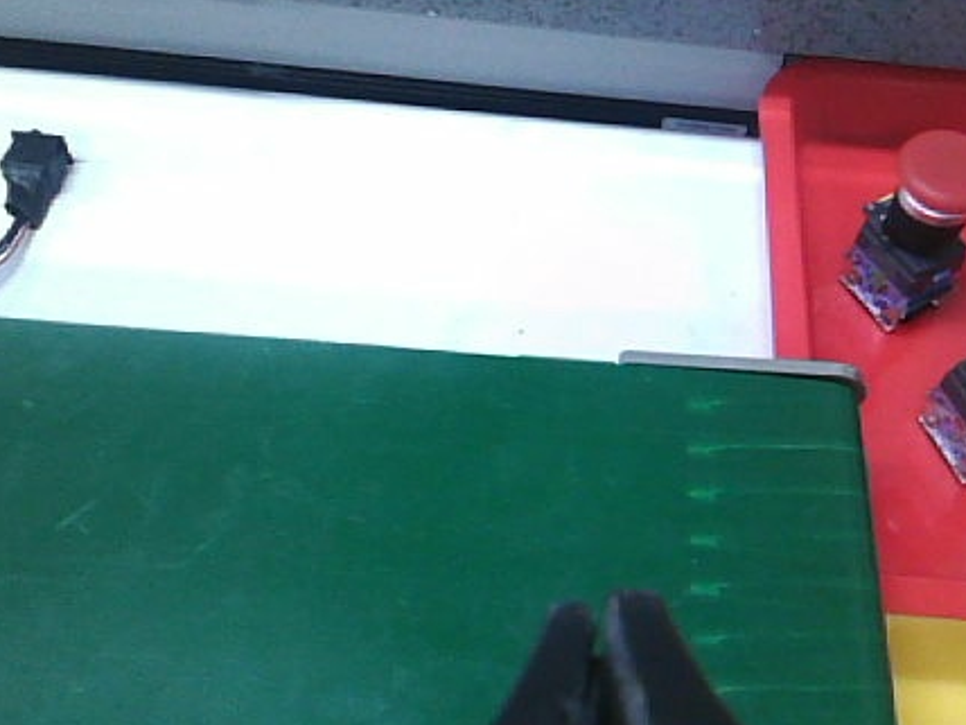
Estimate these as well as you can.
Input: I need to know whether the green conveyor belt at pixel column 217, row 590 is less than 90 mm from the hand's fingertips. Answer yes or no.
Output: No.
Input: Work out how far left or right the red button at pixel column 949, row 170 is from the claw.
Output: 12.0 cm to the right.
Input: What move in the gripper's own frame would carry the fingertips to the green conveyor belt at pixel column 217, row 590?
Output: 10.5 cm to the left, then 8.6 cm down, then 16.2 cm forward.
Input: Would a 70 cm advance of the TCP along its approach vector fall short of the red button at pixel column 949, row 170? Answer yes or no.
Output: No.
